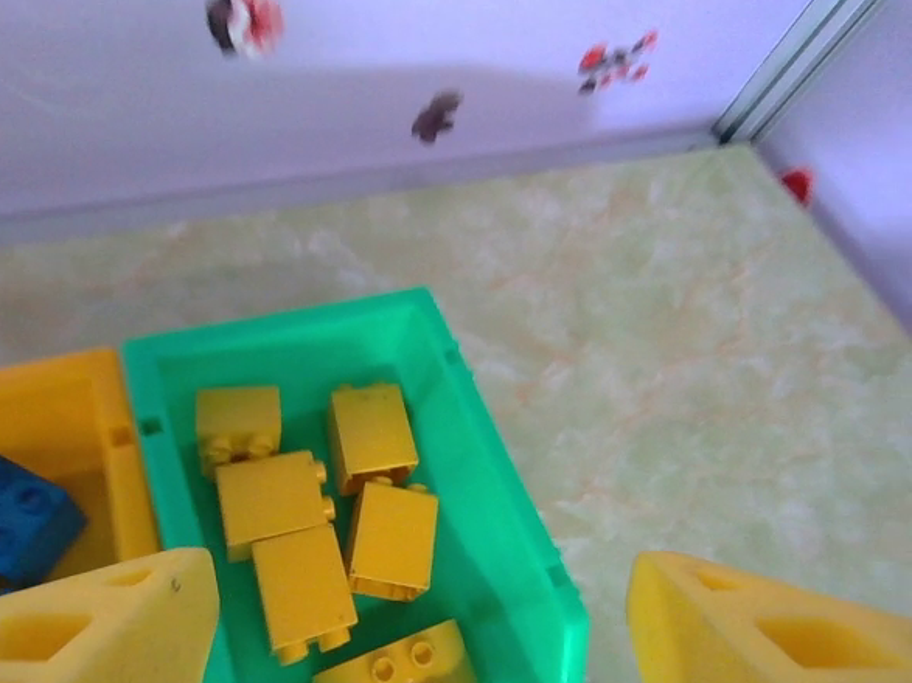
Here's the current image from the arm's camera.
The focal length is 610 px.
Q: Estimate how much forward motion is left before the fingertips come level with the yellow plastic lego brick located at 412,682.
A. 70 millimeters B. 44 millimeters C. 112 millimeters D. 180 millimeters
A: A. 70 millimeters
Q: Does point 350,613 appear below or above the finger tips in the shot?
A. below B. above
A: A. below
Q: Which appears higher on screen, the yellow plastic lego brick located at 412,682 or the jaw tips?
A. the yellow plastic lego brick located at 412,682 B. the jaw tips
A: B. the jaw tips
